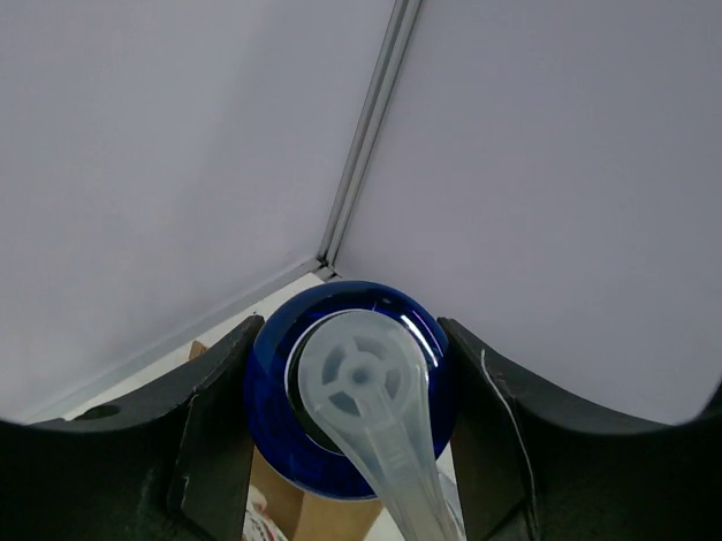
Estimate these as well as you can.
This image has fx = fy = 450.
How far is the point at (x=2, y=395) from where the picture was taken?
456 millimeters
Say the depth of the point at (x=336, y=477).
102 millimeters
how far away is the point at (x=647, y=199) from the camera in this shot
549 millimeters
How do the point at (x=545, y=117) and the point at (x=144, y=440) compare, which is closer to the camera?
the point at (x=144, y=440)
